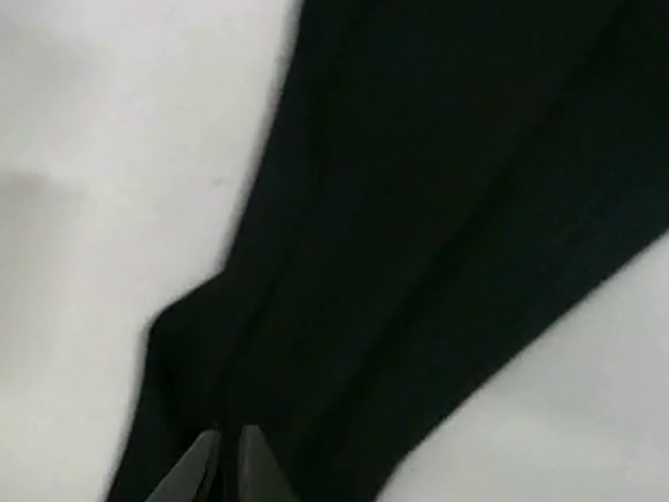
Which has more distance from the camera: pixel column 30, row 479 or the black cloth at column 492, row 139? pixel column 30, row 479
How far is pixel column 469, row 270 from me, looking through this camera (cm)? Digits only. 26.4
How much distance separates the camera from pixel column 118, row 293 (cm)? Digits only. 33.4
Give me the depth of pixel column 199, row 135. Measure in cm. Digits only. 32.6
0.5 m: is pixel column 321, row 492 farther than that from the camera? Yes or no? no
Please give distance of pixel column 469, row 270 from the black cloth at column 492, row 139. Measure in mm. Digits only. 40
